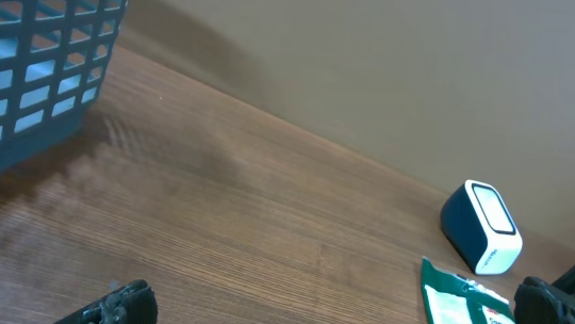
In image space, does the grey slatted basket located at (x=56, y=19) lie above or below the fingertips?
above
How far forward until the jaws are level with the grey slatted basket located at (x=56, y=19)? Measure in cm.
17.6 centimetres
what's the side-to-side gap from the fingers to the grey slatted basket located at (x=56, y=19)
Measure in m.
left 0.184 metres
